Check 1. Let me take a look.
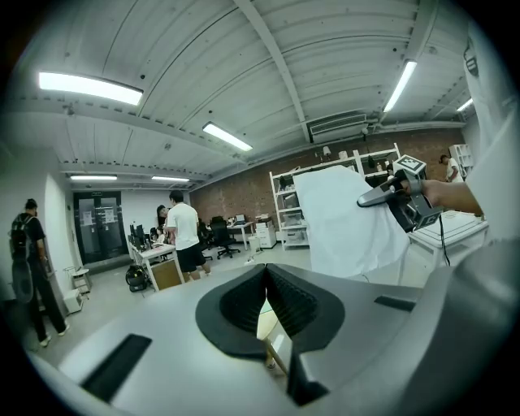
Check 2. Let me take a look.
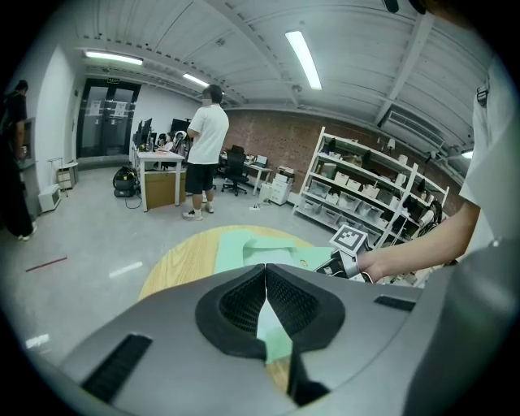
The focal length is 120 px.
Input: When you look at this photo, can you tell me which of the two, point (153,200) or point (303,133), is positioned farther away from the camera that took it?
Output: Point (303,133)
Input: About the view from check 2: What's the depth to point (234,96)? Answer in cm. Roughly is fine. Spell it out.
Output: Three hundred sixteen centimetres
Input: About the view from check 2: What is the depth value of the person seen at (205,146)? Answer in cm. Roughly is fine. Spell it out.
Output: One hundred twenty-two centimetres
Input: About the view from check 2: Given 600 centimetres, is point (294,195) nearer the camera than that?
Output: Yes
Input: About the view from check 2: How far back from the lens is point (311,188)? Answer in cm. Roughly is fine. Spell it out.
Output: Two hundred forty-nine centimetres
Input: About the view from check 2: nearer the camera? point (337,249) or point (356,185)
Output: Point (337,249)
